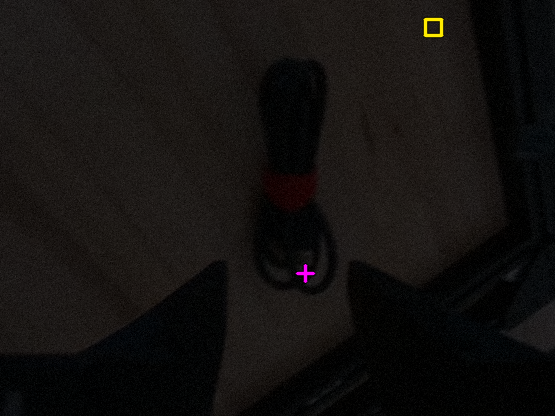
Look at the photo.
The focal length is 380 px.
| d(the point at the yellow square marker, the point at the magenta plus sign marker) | 160 millimeters |
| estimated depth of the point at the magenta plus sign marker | 224 millimeters |
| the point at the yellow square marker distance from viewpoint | 218 millimeters |
